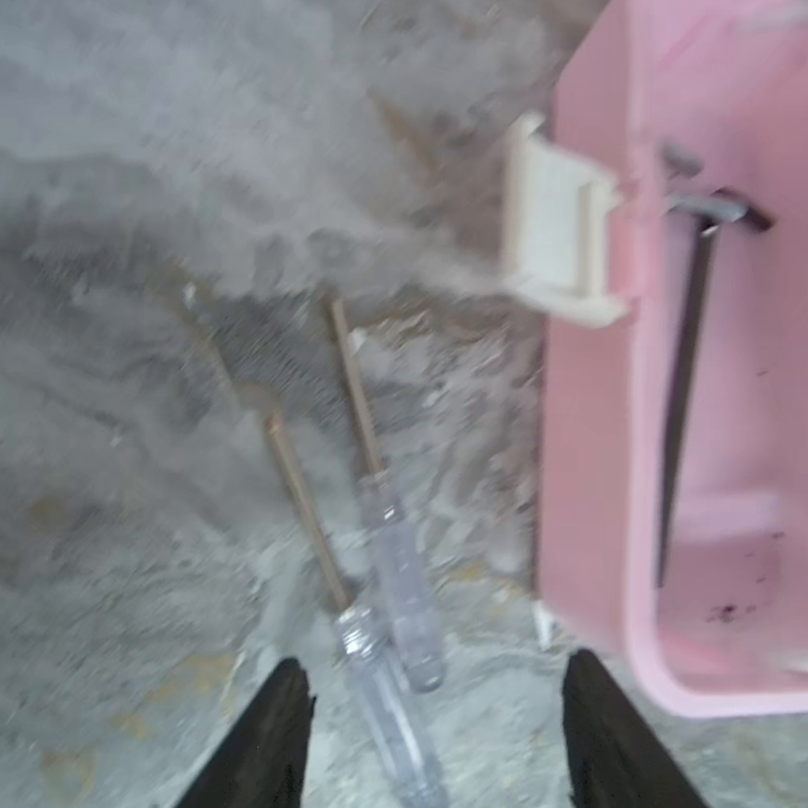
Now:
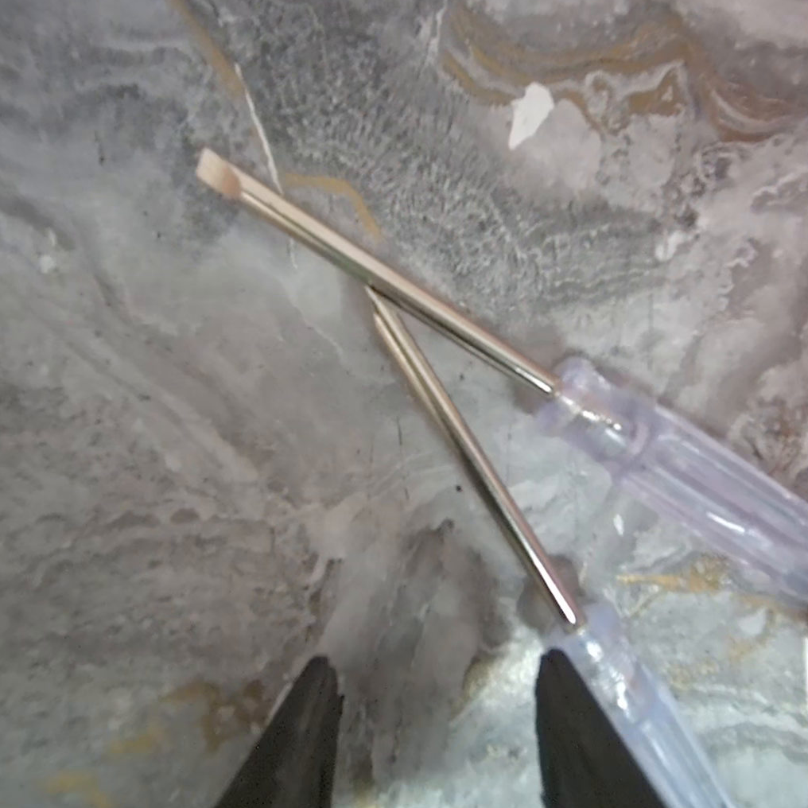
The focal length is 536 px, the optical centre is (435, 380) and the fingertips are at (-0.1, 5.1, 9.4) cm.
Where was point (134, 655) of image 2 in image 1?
[159, 642]
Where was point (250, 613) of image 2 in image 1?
[221, 613]
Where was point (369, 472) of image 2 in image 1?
[282, 530]
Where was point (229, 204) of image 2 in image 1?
[205, 404]
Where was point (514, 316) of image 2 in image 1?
[353, 443]
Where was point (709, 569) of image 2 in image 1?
[473, 566]
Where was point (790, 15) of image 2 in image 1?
[480, 283]
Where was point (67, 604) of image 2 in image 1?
[123, 617]
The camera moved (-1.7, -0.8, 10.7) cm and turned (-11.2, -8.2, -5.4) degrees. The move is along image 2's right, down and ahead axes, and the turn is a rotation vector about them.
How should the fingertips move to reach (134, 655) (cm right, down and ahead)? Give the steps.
Match in image 1: (159, 642)
Lens distortion: small
Without the rotation = (159, 642) rotated by (11.2, 8.2, 5.4) degrees = (249, 491)
Disparity in y = 491 − 655 = -164 px
Pixels from centre = 491 − 380 = 111 px
Depth = (focal length × move down − pixels from centre × move ahead) ÷ disparity = (536 × (-0.8) − 111 × 10.7) ÷ (-164) = (-428.8 − 1187.7) ÷ (-164) = -1616.5 ÷ (-164) = 9.9 cm
Right of the camera ≈ -5.5 cm
Down from the camera ≈ 4.7 cm
Offset = (right, down, depth) − fingertips = (-5.5, 4.7, 9.9) − (-0.1, 5.1, 9.4) = (-5.4, -0.4, 0.5) cm
Would the fingertips close on that exact spot? no
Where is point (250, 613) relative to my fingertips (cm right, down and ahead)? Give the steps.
Match in image 1: (221, 613)
Lens distortion: small, but non-square pixels can throw off triangulation
Estimated depth ≈ 9.6 cm
Right of the camera ≈ -3.3 cm
Down from the camera ≈ 3.9 cm
Offset = (right, down, depth) − fingertips = (-3.3, 3.9, 9.6) − (-0.1, 5.1, 9.4) = (-3.2, -1.2, 0.2) cm
Would the fingertips close on that exact spot? maybe
